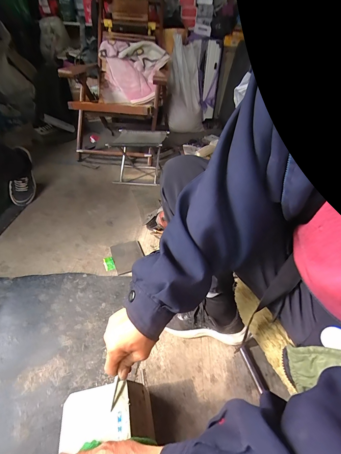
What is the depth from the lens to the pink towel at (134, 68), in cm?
133.4
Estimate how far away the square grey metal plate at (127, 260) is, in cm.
92.4
